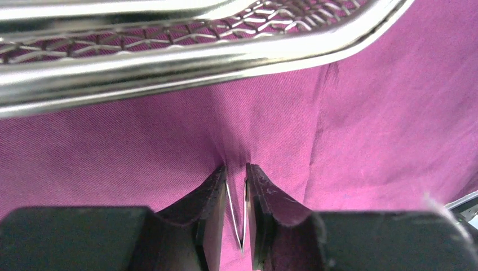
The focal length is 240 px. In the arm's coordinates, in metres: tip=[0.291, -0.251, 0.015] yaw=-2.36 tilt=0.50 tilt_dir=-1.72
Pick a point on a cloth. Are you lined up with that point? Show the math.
Cloth: at (355, 128)
Going straight down, the gripper lands at: (236, 167)
Error right in the picture: about 0.093 m
Error up in the picture: about 0.007 m
Picture right, in the arm's axes = (cos(yaw), sin(yaw)) = (cos(-2.36), sin(-2.36)) = (-0.710, -0.704)
Picture up, in the arm's axes = (-sin(yaw), cos(yaw)) = (0.704, -0.710)
Move = error right * picture right + error up * picture up = 0.093 * (-0.710, -0.704) + 0.007 * (0.704, -0.710) = (-0.061, -0.070) m
New position = tip + move = (0.291, -0.251) + (-0.061, -0.070) = (0.230, -0.321) m
Length of the move = sqrt((-0.061)^2 + (-0.070)^2) = 0.093 m
Lined up (within 0.02 m)? 0.093 >= 0.02, so no
